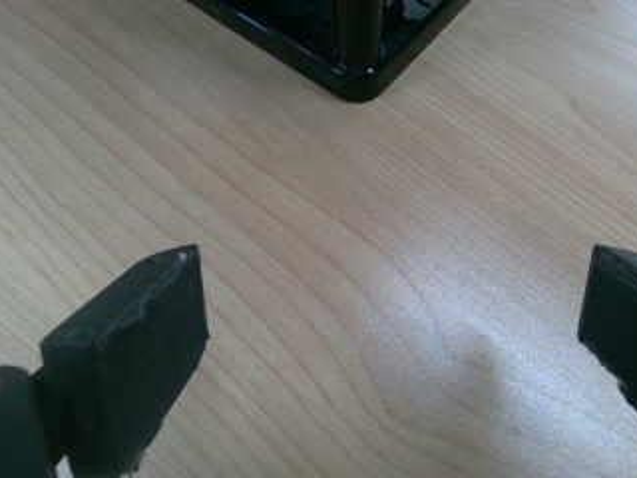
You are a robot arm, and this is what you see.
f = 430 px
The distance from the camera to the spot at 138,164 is 16.6 cm.
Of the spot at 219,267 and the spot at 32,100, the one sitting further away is the spot at 32,100.
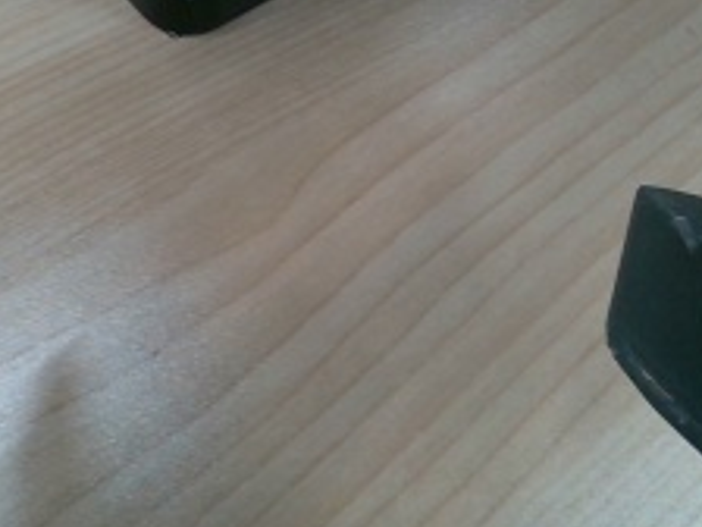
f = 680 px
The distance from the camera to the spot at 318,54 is 15.6 cm.
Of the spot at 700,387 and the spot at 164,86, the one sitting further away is the spot at 164,86.
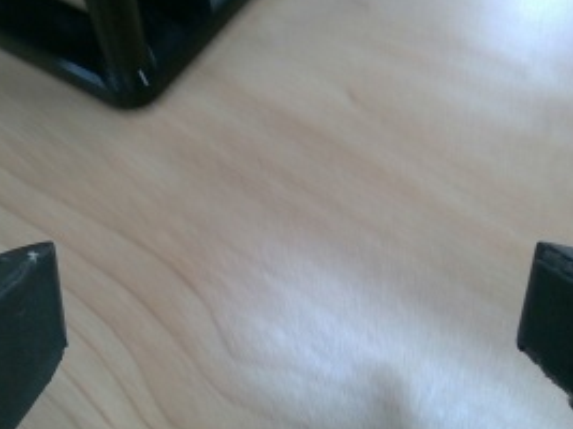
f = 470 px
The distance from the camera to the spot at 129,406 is 12.5 cm.
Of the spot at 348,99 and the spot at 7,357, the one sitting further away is the spot at 348,99.
